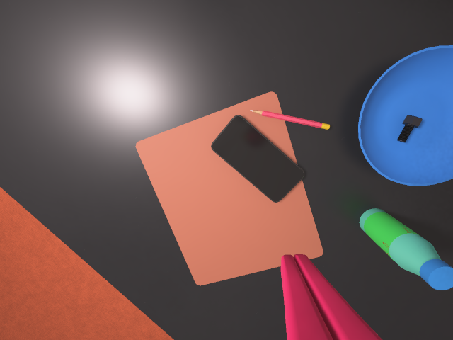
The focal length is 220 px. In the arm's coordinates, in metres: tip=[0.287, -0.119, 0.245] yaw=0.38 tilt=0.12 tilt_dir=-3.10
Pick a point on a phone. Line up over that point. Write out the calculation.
Phone: at (257, 159)
Where the gripper would land: (258, 153)
Error right in the picture ≈ -0.002 m
Error up in the picture ≈ -0.009 m
Picture right, in the arm's axes = (cos(yaw), sin(yaw)) = (cos(0.38), sin(0.38)) = (0.929, 0.371)
Picture up, in the arm's axes = (-sin(yaw), cos(yaw)) = (-0.371, 0.929)
Move = error right × picture right + error up × picture up = -0.002 × (0.929, 0.371) + (-0.009) × (-0.371, 0.929) = (0.001, -0.009) m
Target = tip + move = (0.287, -0.119) + (0.001, -0.009) = (0.288, -0.128) m
Length of the move = √(0.001² + (-0.009)²) = 0.009 m
Already lined up (within 0.02 m)? 0.009 < 0.02, so yes
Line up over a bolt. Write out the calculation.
Bolt: at (408, 127)
Where the gripper would land: (258, 153)
Error right in the picture ≈ 0.212 m
Error up in the picture ≈ 0.039 m
Picture right, in the arm's axes = (cos(yaw), sin(yaw)) = (cos(0.38), sin(0.38)) = (0.929, 0.371)
Picture up, in the arm's axes = (-sin(yaw), cos(yaw)) = (-0.371, 0.929)
Move = error right × picture right + error up × picture up = 0.212 × (0.929, 0.371) + 0.039 × (-0.371, 0.929) = (0.182, 0.115) m
Target = tip + move = (0.287, -0.119) + (0.182, 0.115) = (0.469, -0.004) m
Length of the move = √(0.182² + 0.115²) = 0.215 m
Already lined up (within 0.02 m)? 0.215 ≥ 0.02, so no
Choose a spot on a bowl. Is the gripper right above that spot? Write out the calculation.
Bowl: at (413, 96)
Where the gripper would land: (258, 153)
Error right in the picture ≈ 0.220 m
Error up in the picture ≈ 0.082 m
Picture right, in the arm's axes = (cos(yaw), sin(yaw)) = (cos(0.38), sin(0.38)) = (0.929, 0.371)
Picture up, in the arm's axes = (-sin(yaw), cos(yaw)) = (-0.371, 0.929)
Move = error right × picture right + error up × picture up = 0.220 × (0.929, 0.371) + 0.082 × (-0.371, 0.929) = (0.174, 0.158) m
Target = tip + move = (0.287, -0.119) + (0.174, 0.158) = (0.461, 0.039) m
Length of the move = √(0.174² + 0.158²) = 0.235 m
Lined up (within 0.02 m)? 0.235 ≥ 0.02, so no
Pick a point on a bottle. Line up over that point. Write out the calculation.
Bottle: at (407, 248)
Where the gripper would land: (258, 153)
Error right in the picture ≈ 0.177 m
Error up in the picture ≈ -0.103 m
Picture right, in the arm's axes = (cos(yaw), sin(yaw)) = (cos(0.38), sin(0.38)) = (0.929, 0.371)
Picture up, in the arm's axes = (-sin(yaw), cos(yaw)) = (-0.371, 0.929)
Move = error right × picture right + error up × picture up = 0.177 × (0.929, 0.371) + (-0.103) × (-0.371, 0.929) = (0.203, -0.030) m
Target = tip + move = (0.287, -0.119) + (0.203, -0.030) = (0.490, -0.149) m
Length of the move = √(0.203² + (-0.030)²) = 0.205 m
Already lined up (within 0.02 m)? 0.205 ≥ 0.02, so no
